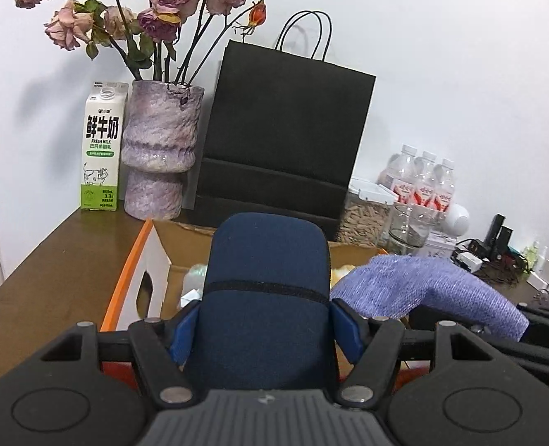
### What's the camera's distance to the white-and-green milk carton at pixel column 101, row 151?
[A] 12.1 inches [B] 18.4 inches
B

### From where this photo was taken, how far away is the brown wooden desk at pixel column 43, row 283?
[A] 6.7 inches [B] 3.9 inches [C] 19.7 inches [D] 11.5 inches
D

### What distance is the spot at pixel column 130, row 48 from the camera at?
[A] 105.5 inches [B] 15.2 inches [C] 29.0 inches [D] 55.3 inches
B

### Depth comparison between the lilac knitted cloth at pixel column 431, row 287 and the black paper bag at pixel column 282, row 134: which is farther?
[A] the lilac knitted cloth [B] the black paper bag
B

